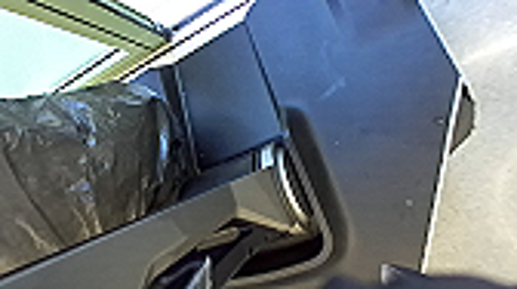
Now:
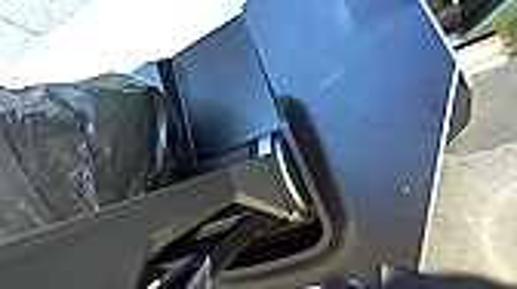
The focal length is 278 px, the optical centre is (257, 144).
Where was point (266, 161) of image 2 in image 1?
[268, 173]
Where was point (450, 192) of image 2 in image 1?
[453, 200]
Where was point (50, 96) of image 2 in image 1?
[53, 109]
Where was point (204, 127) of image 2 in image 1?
[207, 134]
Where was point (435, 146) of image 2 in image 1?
[438, 158]
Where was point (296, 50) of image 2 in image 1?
[299, 59]
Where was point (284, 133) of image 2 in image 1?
[286, 145]
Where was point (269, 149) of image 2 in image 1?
[271, 161]
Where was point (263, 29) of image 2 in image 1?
[265, 37]
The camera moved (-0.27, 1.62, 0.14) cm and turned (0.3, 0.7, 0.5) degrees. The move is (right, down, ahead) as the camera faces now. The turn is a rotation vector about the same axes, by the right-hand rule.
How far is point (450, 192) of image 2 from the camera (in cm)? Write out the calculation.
In image 1: (453, 200)
Lens distortion: small
Corrected for the turn = (453, 200) rotated by (-0.3, -0.7, -0.5) degrees = (449, 199)
Parallax in y = 199 − 192 = 7 px, too small to triangulate
Estimated depth ≈ 58.3 cm
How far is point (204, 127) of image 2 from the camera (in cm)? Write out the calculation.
In image 1: (207, 134)
Lens distortion: small
Corrected for the turn = (207, 134) rotated by (-0.3, -0.7, -0.5) degrees = (203, 136)
Parallax in y = 136 − 127 = 9 px, too small to triangulate
Estimated depth ≈ 51.4 cm
